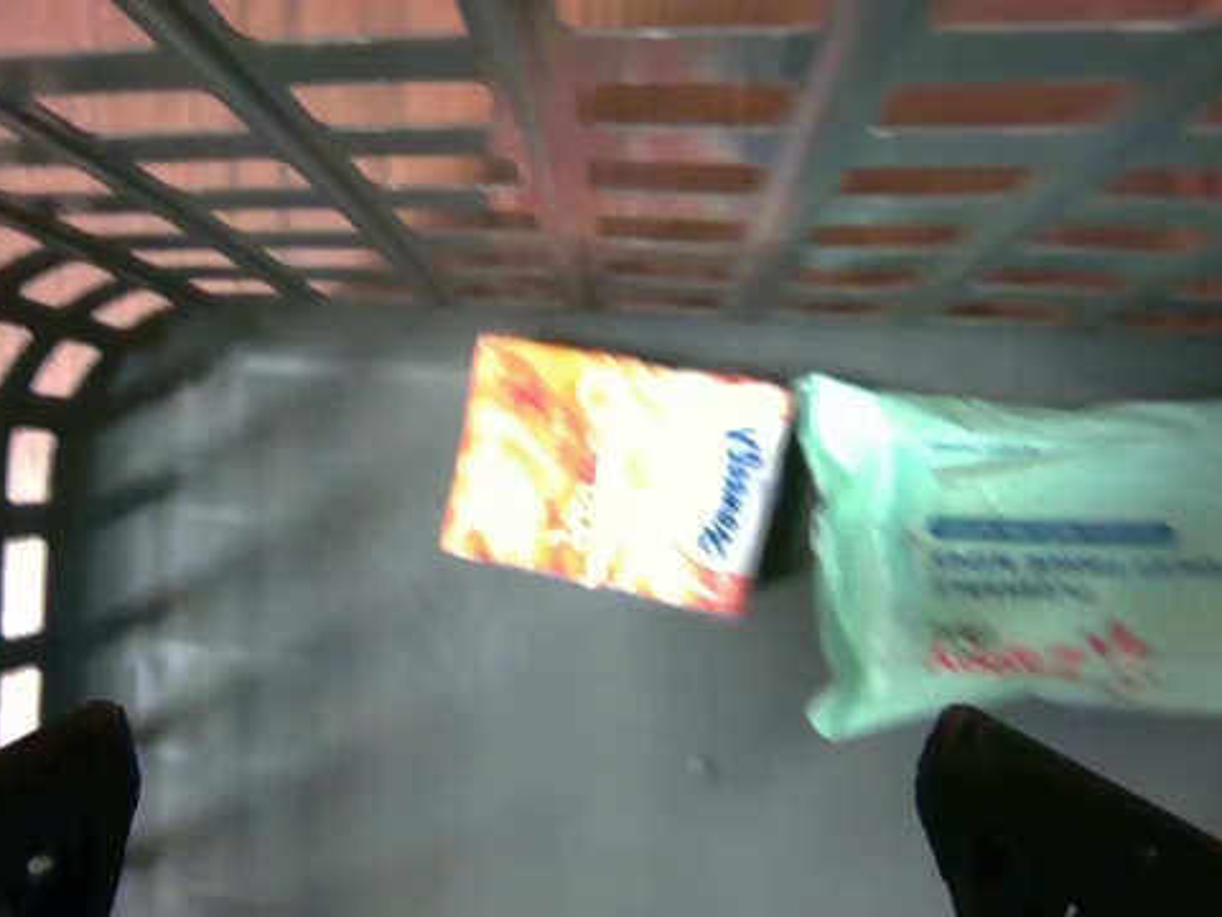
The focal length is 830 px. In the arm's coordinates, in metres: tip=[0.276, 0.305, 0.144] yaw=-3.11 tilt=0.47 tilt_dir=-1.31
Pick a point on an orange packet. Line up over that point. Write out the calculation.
Orange packet: at (619, 449)
Where the gripper would land: (571, 587)
Gap right in the image ≈ 0.012 m
Gap up in the image ≈ 0.036 m
Image right, in the arm's axes = (cos(yaw), sin(yaw)) = (cos(-3.11), sin(-3.11)) = (-1.000, -0.032)
Image up, in the arm's axes = (-sin(yaw), cos(yaw)) = (0.032, -1.000)
Move = gap right × image right + gap up × image up = 0.012 × (-1.000, -0.032) + 0.036 × (0.032, -1.000) = (-0.011, -0.036) m
Goal = tip + move = (0.276, 0.305) + (-0.011, -0.036) = (0.265, 0.269) m
Length of the move = √((-0.011)² + (-0.036)²) = 0.038 m
Lined up to begin with (within 0.02 m)? 0.038 ≥ 0.02, so no
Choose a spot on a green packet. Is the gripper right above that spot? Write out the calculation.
Green packet: at (1070, 556)
Where the gripper would land: (571, 587)
Gap right in the image ≈ 0.105 m
Gap up in the image ≈ 0.014 m
Image right, in the arm's axes = (cos(yaw), sin(yaw)) = (cos(-3.11), sin(-3.11)) = (-1.000, -0.032)
Image up, in the arm's axes = (-sin(yaw), cos(yaw)) = (0.032, -1.000)
Move = gap right × image right + gap up × image up = 0.105 × (-1.000, -0.032) + 0.014 × (0.032, -1.000) = (-0.105, -0.017) m
Goal = tip + move = (0.276, 0.305) + (-0.105, -0.017) = (0.171, 0.288) m
Length of the move = √((-0.105)² + (-0.017)²) = 0.106 m
Lined up (within 0.02 m)? 0.106 ≥ 0.02, so no
